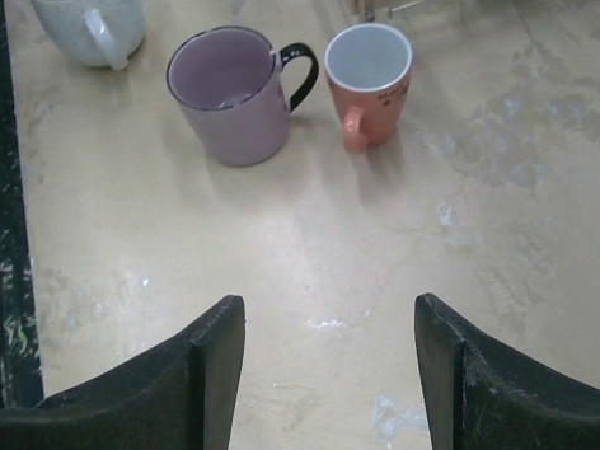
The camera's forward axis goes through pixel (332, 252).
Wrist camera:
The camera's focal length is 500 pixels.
### Using a camera-centered coordinate system with x right, y down, z forward, where is the purple mug, in cm?
(-9.6, -15.9, 44.3)

### xyz of the handle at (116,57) relative to the camera, in cm, axes x right, y down, z forward.
(-20.6, -18.4, 47.0)

### Measured from the camera, what are the coordinates of the cup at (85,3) along x right, y down, z forward? Please use cm.
(-22.5, -22.7, 45.0)

